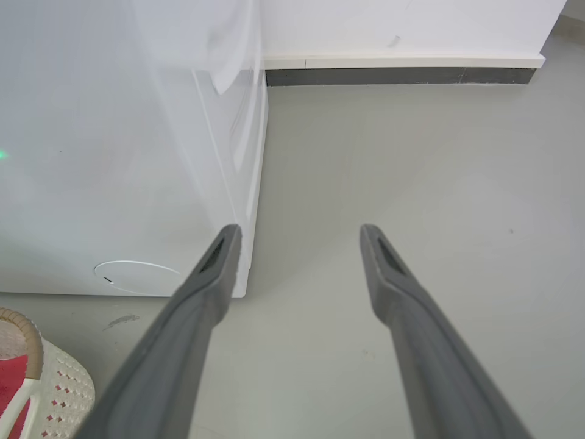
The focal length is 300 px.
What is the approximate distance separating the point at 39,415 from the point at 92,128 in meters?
0.249

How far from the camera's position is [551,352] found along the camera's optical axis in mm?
383

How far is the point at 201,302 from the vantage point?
8.0cm

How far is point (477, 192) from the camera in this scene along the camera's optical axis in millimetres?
554

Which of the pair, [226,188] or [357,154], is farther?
[357,154]

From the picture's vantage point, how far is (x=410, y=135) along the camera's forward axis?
0.659m

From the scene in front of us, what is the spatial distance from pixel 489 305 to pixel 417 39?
2.001 ft

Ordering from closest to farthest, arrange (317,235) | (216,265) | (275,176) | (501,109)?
(216,265)
(317,235)
(275,176)
(501,109)

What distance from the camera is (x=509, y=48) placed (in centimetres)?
69.4

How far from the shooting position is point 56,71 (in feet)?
0.511

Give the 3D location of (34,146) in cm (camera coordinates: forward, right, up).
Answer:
(19.9, -17.5, 4.9)

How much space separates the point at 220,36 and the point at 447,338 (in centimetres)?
32.5

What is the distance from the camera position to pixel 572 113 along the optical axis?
684 mm

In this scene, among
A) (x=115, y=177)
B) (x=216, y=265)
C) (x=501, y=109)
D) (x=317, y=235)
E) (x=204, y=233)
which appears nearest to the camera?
(x=216, y=265)

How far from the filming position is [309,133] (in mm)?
680

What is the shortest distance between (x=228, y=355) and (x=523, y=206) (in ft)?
1.833

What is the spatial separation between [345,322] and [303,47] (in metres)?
0.642

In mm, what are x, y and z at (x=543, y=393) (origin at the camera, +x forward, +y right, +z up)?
(355, 310, -216)

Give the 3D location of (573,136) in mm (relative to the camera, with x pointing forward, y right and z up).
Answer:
(636, 624, 183)

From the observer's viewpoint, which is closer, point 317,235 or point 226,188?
point 226,188

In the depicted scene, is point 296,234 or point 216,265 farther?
point 296,234

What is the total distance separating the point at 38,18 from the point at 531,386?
1.852 ft

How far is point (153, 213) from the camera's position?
10.25 inches
